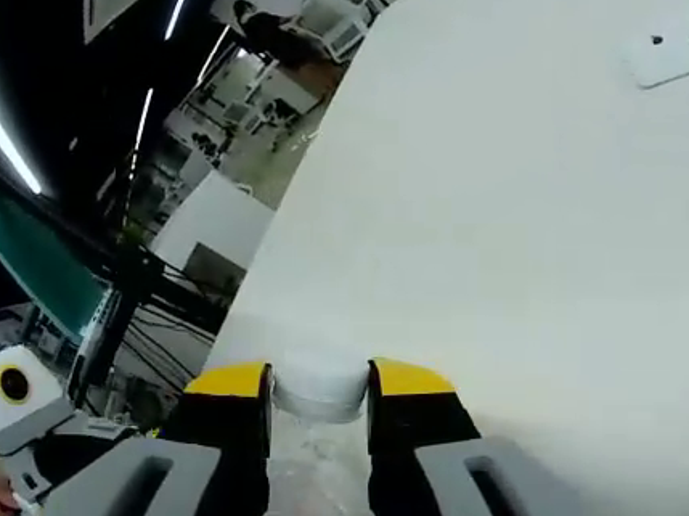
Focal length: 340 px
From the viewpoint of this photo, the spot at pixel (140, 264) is 17.3 inches away.
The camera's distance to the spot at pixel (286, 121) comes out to 167.9 inches.
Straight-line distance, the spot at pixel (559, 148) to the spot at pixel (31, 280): 19.4 inches.
